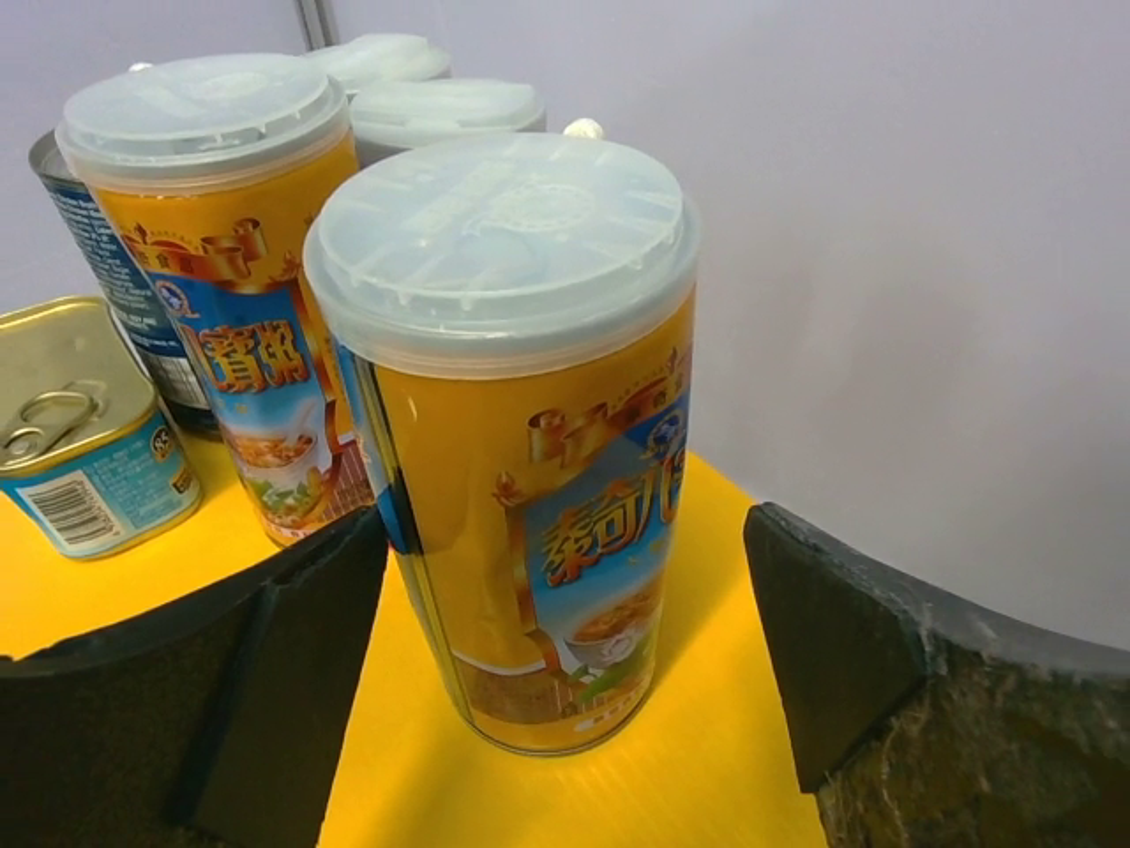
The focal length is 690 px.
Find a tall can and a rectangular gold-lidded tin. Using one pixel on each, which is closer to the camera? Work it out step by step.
Tall can: pixel (504, 278), depth ≈ 10.0 cm
Rectangular gold-lidded tin: pixel (96, 469), depth ≈ 22.2 cm
Depths: 10.0 < 22.2
Answer: tall can
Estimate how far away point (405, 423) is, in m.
0.108
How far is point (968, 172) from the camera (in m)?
0.417
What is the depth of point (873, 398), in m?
0.547
